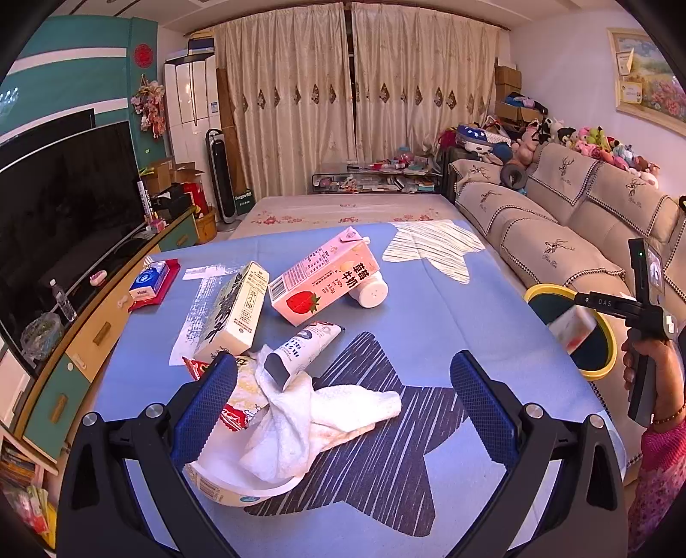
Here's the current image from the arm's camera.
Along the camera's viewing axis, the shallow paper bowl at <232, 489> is 10.7 cm out.
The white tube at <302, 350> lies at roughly 21.0 cm from the camera.
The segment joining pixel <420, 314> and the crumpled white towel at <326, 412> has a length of 17.6 cm.
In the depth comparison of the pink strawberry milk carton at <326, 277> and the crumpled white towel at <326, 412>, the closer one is the crumpled white towel.
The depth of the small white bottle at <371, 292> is 31.0 cm.
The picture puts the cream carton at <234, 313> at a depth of 23.6 cm.
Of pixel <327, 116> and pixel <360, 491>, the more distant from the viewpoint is pixel <327, 116>.
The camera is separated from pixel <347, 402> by 21.1 cm.
